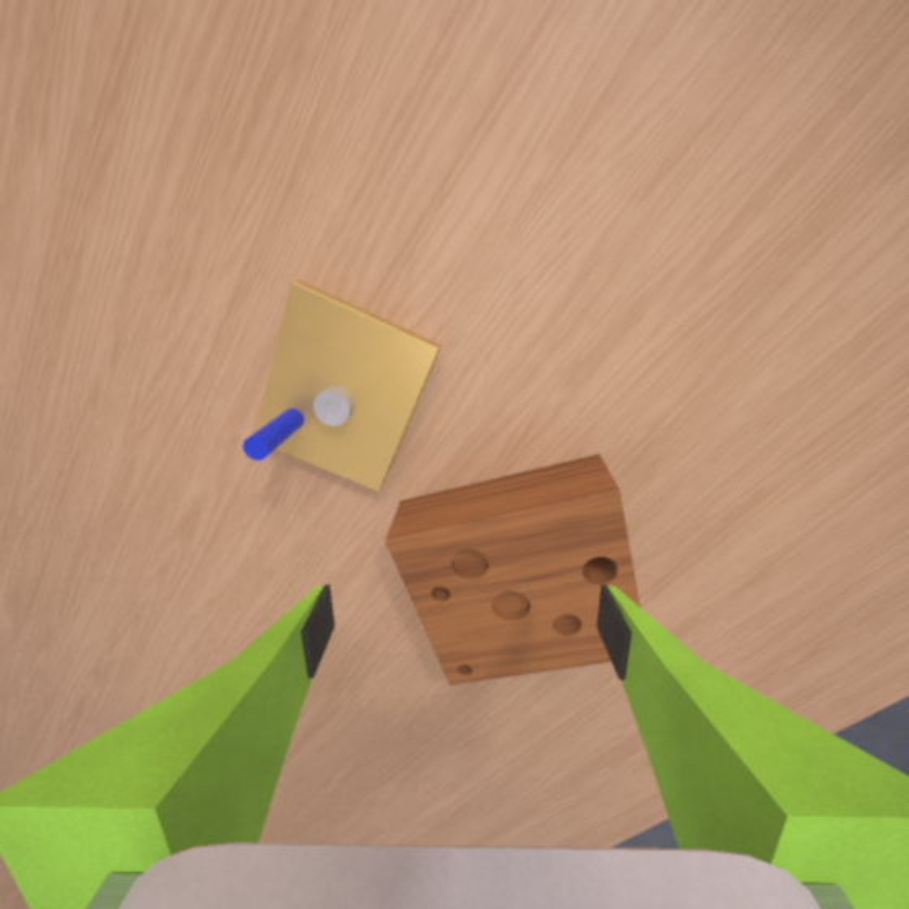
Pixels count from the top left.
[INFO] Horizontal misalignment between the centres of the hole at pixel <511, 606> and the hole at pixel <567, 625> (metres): 0.028m
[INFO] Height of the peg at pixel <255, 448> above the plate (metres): 0.035m
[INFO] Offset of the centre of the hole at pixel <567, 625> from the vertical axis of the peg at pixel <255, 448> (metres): 0.156m
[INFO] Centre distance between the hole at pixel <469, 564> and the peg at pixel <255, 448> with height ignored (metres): 0.100m
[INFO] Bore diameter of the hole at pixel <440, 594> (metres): 0.009m
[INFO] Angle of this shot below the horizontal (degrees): 65 deg
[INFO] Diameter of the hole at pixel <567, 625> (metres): 0.013m
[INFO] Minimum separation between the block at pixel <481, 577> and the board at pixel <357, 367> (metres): 0.012m
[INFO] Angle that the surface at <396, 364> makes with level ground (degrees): 0 deg
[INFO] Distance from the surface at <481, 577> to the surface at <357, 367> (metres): 0.107m
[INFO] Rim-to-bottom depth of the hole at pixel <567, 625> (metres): 0.006m
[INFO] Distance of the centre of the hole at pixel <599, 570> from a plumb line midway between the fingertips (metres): 0.059m
